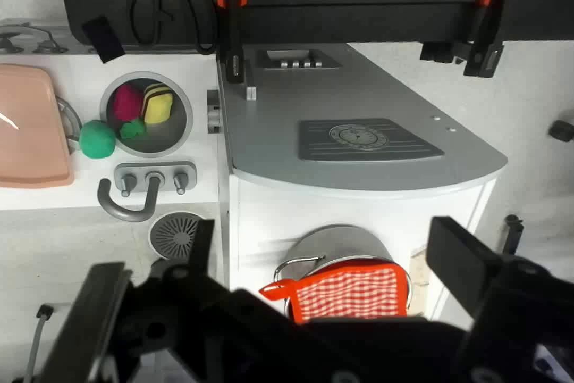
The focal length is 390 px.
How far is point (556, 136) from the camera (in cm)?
130.8
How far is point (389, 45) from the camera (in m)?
1.10
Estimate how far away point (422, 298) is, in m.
0.45
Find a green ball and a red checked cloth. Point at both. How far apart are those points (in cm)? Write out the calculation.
Green ball: pixel (96, 137), depth ≈ 67.7 cm
Red checked cloth: pixel (354, 291), depth ≈ 35.8 cm
Gap across the image ≈ 40.8 cm
Depth gap = 67.7 - 35.8 = 31.9 cm
Total distance = √(gap across the image² + depth gap²) = √(40.8² + 31.9²) = 51.8 cm
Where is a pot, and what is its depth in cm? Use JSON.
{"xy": [337, 243], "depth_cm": 36.0}
